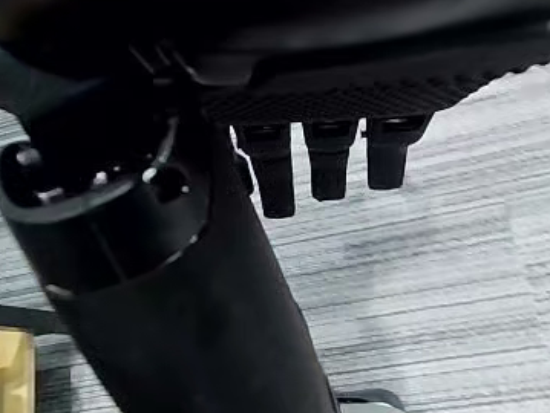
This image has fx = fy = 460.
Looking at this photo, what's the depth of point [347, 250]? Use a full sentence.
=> Relative to the camera, point [347, 250] sits at a depth of 24 inches.
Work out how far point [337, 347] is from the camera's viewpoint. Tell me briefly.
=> Point [337, 347] has a depth from the camera of 23 inches.
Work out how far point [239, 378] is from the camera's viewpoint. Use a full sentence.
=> The distance from the camera to point [239, 378] comes out to 3 inches.
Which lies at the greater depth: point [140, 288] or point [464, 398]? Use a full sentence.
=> Ranking point [140, 288] and point [464, 398] by depth, the farther comes out as point [464, 398].
